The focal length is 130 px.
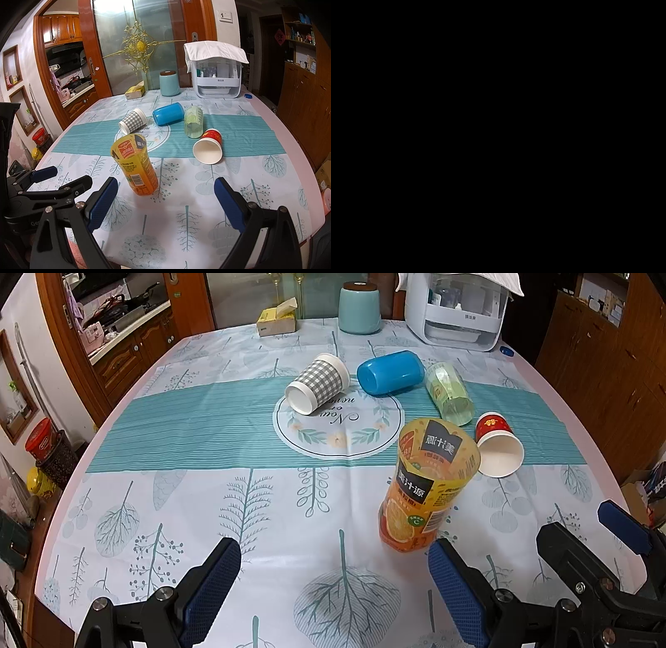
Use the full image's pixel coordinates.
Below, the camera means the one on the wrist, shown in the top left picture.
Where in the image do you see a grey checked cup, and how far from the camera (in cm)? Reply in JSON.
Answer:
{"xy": [133, 123], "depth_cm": 42.1}

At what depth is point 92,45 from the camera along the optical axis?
60.8 cm

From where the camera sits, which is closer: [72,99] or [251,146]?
[251,146]

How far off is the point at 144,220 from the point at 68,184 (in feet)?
0.56

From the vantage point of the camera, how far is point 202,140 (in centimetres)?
28.3

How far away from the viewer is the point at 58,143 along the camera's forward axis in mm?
494

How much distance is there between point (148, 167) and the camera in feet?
0.72

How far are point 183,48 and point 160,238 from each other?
920 millimetres

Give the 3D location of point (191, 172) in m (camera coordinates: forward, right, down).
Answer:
(0.295, 0.061, 0.073)

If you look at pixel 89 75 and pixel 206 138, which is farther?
pixel 89 75

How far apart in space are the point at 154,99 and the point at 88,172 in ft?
1.64

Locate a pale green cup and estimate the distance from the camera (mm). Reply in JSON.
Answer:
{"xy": [193, 123], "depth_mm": 352}

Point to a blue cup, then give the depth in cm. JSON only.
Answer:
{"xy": [169, 114], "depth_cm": 43.2}

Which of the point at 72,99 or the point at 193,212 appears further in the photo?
the point at 72,99

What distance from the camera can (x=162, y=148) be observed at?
0.37 m

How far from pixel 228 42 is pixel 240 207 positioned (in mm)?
852

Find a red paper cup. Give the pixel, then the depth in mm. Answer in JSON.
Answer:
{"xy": [209, 145], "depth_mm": 290}

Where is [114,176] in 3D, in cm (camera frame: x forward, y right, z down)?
(31.4, -14.1, 9.0)

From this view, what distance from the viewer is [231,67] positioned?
486 mm

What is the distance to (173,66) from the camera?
751 millimetres

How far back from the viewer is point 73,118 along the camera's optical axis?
1300mm
